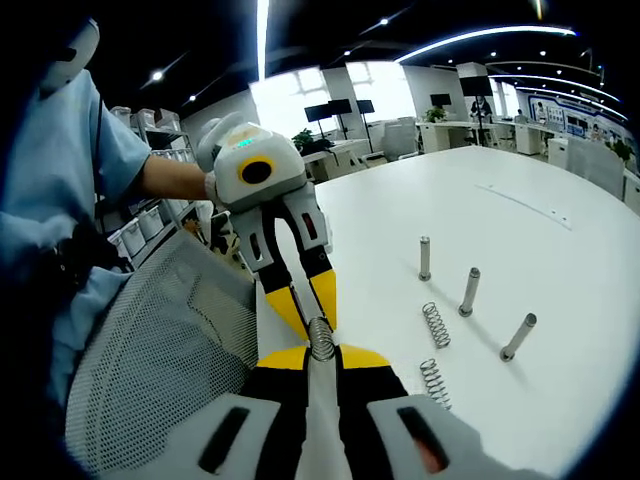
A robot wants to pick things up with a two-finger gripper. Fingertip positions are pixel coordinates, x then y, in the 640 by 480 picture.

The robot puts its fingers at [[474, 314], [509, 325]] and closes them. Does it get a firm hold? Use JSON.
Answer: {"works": false, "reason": "misses"}

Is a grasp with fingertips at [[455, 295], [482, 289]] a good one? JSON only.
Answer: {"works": true}

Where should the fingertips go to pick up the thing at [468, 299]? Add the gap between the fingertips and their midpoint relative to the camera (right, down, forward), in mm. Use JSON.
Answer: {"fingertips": [[455, 289], [485, 296]], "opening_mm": 34, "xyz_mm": [150, 46, 176]}

